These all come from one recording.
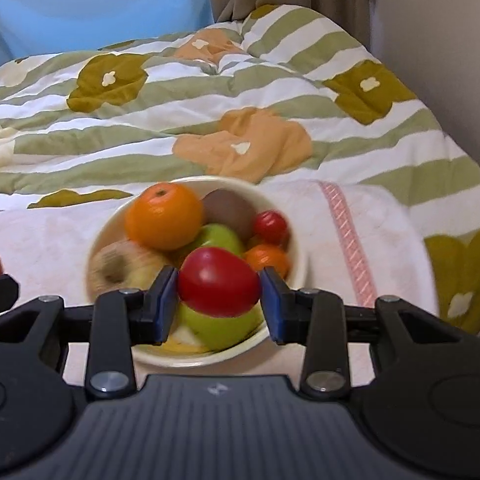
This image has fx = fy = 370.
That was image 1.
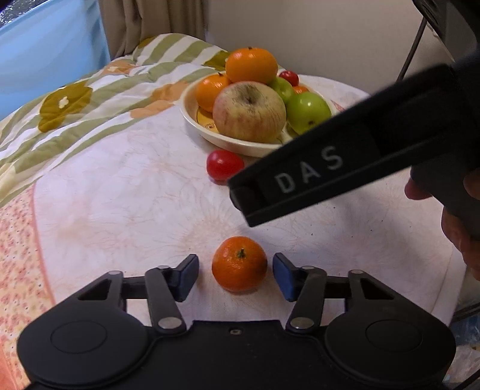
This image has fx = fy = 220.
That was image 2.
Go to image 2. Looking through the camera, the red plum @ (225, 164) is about 0.203 m away.
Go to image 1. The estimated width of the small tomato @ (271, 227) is 0.032 m.
